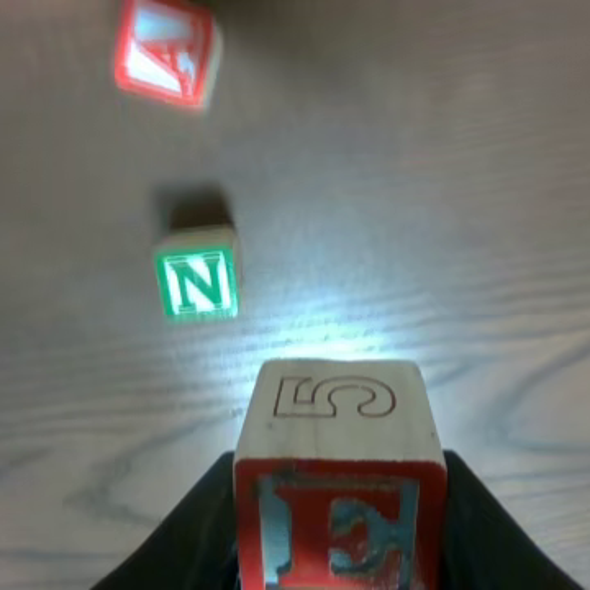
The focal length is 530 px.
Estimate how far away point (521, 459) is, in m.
0.286
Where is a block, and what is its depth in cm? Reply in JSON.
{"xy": [341, 474], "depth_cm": 7.1}
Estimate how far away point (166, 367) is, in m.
0.249
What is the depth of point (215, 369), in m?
0.252
